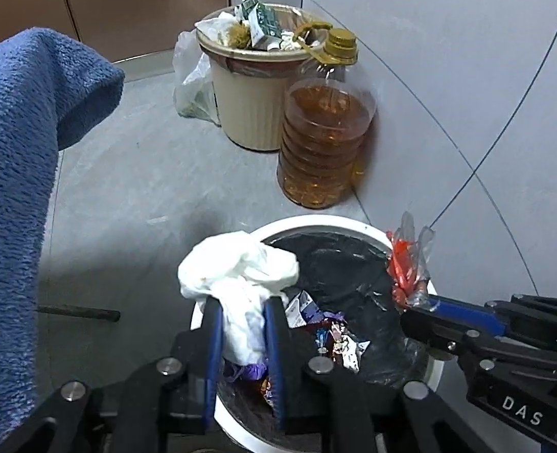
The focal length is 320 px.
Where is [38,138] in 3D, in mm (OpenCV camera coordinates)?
(-158, -59, 157)

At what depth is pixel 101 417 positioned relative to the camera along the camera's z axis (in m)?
0.058

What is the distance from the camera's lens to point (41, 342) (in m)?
0.449

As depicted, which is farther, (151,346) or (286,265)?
(151,346)

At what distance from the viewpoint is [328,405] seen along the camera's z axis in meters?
0.066

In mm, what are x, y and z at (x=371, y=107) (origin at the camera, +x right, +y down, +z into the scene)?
(169, -208, 511)

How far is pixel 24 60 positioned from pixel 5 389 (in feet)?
0.713

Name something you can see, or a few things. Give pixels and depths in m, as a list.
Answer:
- crumpled white tissue (239, 272): 0.120 m
- full beige trash can (247, 98): 0.572 m
- white trash bin (433, 369): 0.250 m
- bottle (323, 134): 0.483 m

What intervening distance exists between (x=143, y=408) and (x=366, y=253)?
0.307 m

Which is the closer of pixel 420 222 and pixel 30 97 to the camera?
pixel 30 97

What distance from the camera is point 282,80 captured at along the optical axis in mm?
511

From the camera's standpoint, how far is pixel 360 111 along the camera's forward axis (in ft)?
1.648

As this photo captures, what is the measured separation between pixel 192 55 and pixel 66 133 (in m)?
0.466

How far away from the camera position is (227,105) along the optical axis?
623mm

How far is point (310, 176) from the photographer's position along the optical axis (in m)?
0.573

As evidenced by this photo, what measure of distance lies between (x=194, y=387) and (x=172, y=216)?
58.5 centimetres

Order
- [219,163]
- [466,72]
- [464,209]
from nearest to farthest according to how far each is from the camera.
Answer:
[466,72]
[464,209]
[219,163]

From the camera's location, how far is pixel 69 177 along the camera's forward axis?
2.126 feet
